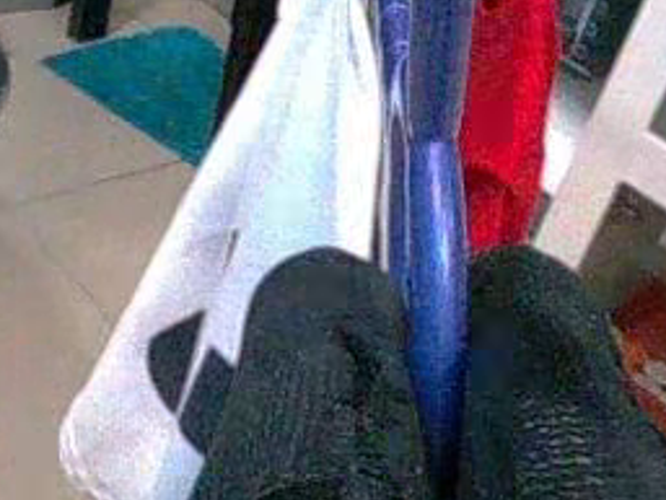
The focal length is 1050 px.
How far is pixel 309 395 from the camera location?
7.2 centimetres

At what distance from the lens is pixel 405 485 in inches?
2.68

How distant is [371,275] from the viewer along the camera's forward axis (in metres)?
0.088

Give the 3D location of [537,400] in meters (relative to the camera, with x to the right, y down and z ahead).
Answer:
(0.014, 0.010, 0.070)

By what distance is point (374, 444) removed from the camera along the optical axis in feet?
0.226

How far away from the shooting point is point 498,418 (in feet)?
0.230

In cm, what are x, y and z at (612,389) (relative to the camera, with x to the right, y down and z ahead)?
(1.9, 1.0, 7.3)

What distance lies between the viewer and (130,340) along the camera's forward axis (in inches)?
9.14

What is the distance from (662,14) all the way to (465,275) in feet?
3.163

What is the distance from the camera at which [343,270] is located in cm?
8.8

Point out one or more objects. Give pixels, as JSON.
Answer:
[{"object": "blue hanger", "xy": [434, 213]}]

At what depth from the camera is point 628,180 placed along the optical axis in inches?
41.38
